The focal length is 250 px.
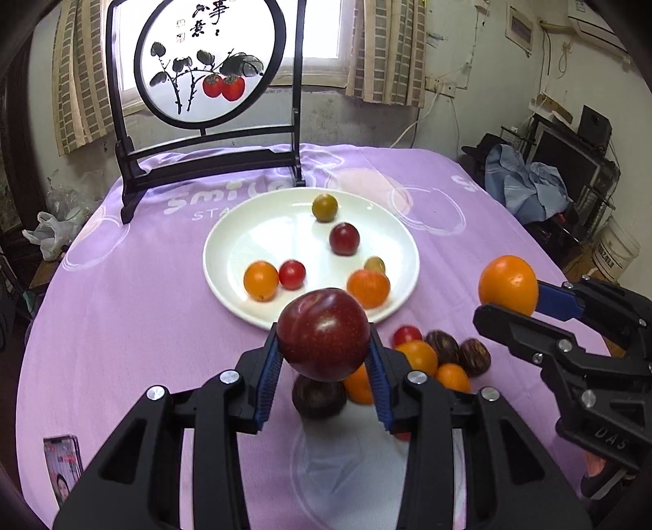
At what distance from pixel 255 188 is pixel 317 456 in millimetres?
413

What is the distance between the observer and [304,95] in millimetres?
861

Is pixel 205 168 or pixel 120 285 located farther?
pixel 205 168

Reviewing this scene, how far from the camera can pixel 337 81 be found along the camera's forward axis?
82.6 centimetres

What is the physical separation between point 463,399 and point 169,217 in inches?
17.38

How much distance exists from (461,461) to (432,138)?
4.357 ft

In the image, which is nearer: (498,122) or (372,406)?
(372,406)

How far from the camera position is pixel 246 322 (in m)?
0.25

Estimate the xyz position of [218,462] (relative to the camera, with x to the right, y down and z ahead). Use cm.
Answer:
(-2.5, 4.6, 4.3)

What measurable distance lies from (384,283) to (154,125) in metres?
1.13

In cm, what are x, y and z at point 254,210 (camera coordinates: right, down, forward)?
(-9.9, -8.5, 34.8)

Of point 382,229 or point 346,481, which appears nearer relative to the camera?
point 346,481

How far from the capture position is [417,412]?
0.211 feet

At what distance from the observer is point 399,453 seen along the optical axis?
16.3cm

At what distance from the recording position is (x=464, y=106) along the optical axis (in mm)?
957

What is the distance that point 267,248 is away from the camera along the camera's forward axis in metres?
0.32

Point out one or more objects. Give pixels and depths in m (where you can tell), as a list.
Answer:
- white plate (228, 248): 0.303 m
- framed screen (203, 65)

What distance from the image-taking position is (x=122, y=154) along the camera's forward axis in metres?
0.32
